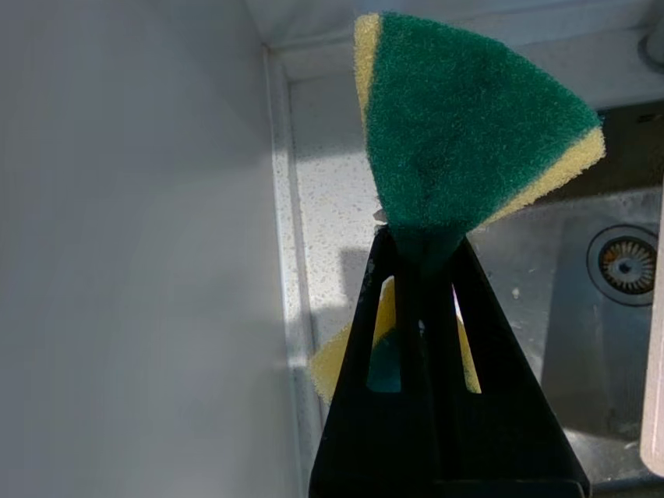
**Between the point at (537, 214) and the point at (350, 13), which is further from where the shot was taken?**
point at (537, 214)

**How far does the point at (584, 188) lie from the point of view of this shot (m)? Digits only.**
0.684

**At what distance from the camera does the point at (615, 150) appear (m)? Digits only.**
0.611

